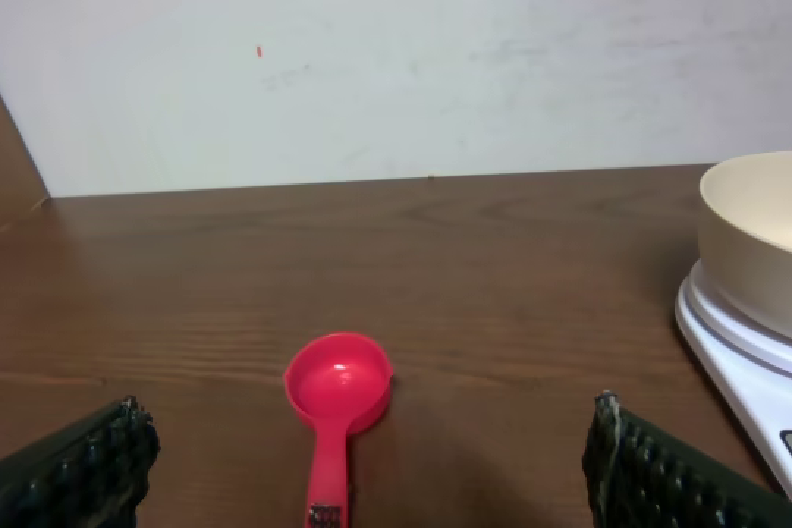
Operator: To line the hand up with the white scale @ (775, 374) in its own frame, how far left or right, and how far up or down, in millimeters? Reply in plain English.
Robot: In the end effector's frame, pointing the fingers straight at the white scale @ (775, 374) calls for a shift of 226 mm to the right and 100 mm down.
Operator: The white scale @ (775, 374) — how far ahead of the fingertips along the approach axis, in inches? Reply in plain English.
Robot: Along where the gripper points, the separation between its tips and the white scale @ (775, 374) is 5.5 in.
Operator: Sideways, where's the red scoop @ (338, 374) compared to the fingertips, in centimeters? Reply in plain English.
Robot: To line the gripper up with the red scoop @ (338, 374), it needs to move 2.3 cm to the left.
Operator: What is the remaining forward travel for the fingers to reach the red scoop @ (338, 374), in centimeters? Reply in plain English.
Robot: Along the tool axis, the red scoop @ (338, 374) sits beyond the tool tip by 17.9 cm.
